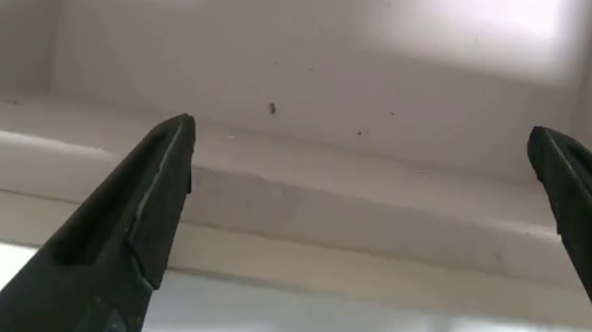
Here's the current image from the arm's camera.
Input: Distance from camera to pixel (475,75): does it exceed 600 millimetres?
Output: no
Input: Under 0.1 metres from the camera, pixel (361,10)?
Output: no
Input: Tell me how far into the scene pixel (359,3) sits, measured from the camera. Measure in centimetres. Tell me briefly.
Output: In camera coordinates, pixel (359,3) has a depth of 25.9 centimetres.
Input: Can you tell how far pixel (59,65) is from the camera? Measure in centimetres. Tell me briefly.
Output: Pixel (59,65) appears at a camera distance of 26.2 centimetres.
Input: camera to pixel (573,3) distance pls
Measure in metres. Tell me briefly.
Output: The estimated depth of pixel (573,3) from the camera is 0.256 metres.
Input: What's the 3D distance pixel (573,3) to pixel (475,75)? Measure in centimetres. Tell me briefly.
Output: Pixel (573,3) and pixel (475,75) sit about 7.7 centimetres from each other.
